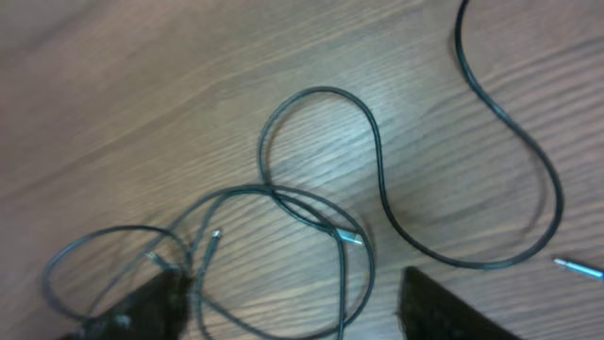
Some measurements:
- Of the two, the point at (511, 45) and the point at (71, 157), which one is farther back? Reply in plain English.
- It would be the point at (71, 157).
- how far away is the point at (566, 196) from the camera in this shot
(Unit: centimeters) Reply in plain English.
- Roughly 24.5 centimeters.
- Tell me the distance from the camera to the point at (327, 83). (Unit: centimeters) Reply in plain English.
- Its depth is about 29.1 centimeters.
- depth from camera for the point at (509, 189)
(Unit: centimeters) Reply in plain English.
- Roughly 25.4 centimeters from the viewpoint.
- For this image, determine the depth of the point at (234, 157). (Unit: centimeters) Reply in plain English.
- Approximately 31.2 centimeters.
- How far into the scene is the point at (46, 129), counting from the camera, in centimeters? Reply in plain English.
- About 37.1 centimeters.
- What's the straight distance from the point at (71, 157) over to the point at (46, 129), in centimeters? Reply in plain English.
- Estimated: 5.1 centimeters.
